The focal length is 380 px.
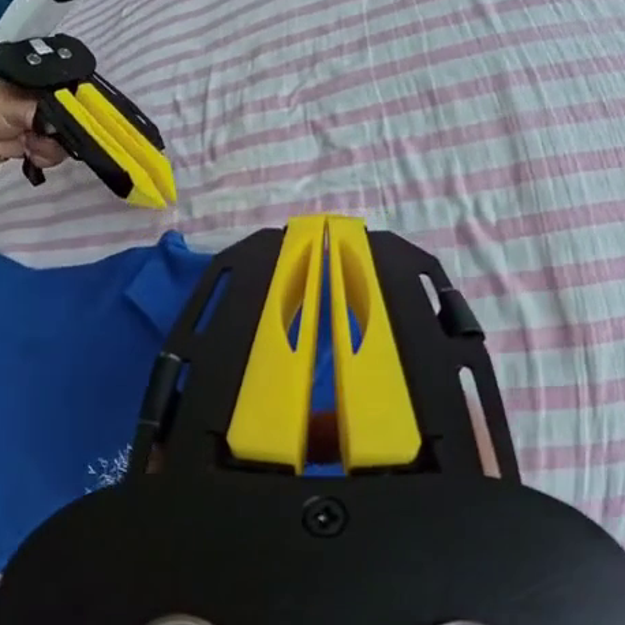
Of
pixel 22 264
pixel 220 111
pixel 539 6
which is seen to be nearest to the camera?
pixel 539 6

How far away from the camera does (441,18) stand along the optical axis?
0.974ft

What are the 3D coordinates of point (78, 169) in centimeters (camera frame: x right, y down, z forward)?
(-38.9, -21.3, 52.7)

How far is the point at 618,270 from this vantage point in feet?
0.772

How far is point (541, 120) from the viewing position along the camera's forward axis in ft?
0.853

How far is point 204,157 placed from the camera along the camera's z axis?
0.417 metres

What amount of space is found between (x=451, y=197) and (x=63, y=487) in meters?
0.597

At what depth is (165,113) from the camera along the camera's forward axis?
1.479 feet

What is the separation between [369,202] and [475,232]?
0.326ft

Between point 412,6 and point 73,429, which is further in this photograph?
point 73,429

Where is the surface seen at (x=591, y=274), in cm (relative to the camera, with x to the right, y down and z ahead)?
(21.1, -1.8, 24.4)

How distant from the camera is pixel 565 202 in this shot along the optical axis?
0.832ft

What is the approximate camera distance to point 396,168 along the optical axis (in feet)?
1.058

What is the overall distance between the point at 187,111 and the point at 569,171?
448 millimetres

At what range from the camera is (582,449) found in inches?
9.34

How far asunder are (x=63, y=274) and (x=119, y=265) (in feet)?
0.477

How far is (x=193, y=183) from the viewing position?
0.420m

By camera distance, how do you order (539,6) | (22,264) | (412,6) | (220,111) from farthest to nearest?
(22,264), (220,111), (412,6), (539,6)

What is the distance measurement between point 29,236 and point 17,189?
156mm

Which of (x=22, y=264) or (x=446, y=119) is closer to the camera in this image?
(x=446, y=119)

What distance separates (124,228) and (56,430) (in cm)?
30.0

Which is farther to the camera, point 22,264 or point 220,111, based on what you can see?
point 22,264

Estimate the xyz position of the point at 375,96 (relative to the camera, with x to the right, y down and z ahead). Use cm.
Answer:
(6.4, -21.1, 33.2)
